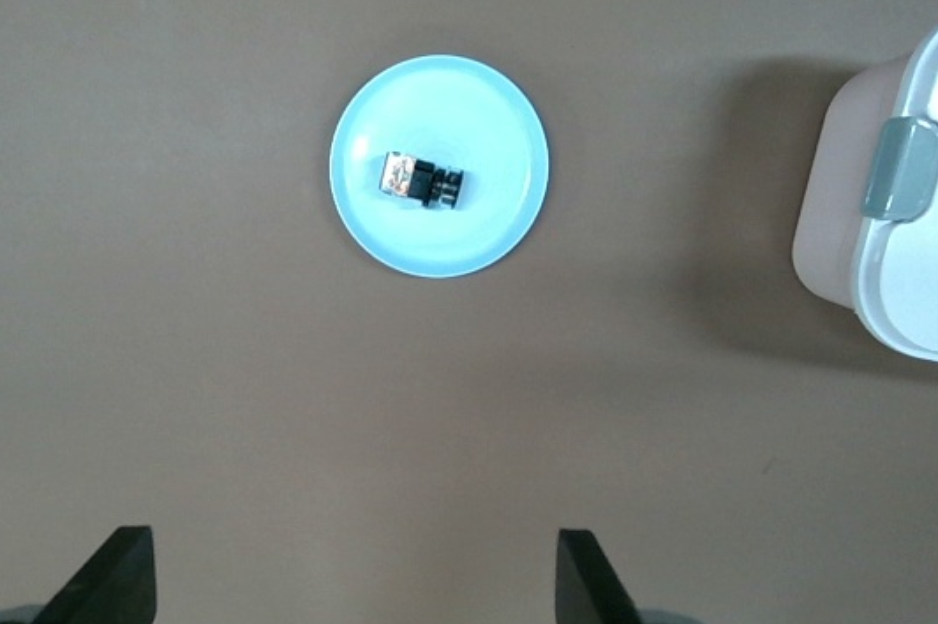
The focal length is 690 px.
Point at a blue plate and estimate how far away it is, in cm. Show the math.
Pixel: (441, 108)
Opposite edges: (361, 244), (516, 88)
Size in pixels = sqrt((516 - 361)^2 + (244 - 88)^2) = 220 px
Real size ≈ 18.6 cm
Distance = focal length * real size / size in pixels = 690 * 18.6 / 220 = 58.3 cm
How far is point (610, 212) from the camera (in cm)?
60.2
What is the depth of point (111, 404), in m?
0.649
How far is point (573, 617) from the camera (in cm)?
13.7
